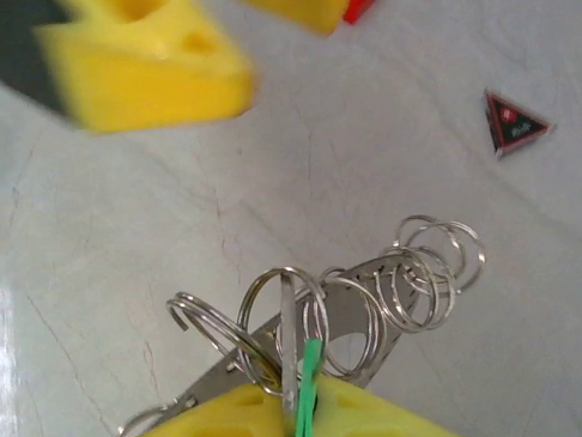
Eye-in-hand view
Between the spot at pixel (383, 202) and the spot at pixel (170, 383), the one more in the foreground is the spot at pixel (170, 383).
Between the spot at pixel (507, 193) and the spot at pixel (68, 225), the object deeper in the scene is the spot at pixel (507, 193).
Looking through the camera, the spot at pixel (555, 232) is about 14.1 in away.
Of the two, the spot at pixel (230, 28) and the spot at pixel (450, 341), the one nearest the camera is the spot at pixel (450, 341).
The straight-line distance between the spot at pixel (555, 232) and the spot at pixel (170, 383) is 11.7 in.
